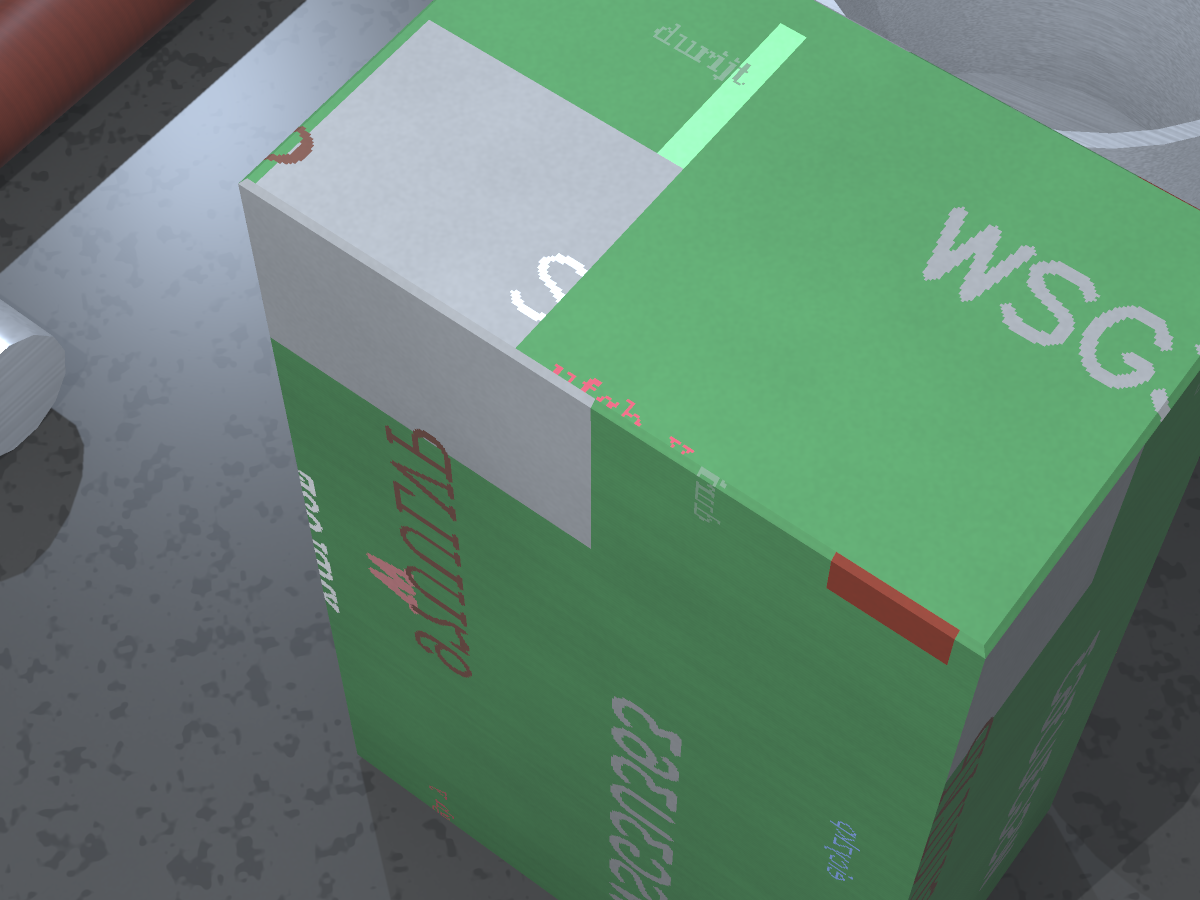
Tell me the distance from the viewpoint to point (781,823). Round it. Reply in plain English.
It's 12 inches away.

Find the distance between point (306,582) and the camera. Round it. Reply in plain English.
About 16 inches.

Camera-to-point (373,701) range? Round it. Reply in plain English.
The depth is 14 inches.

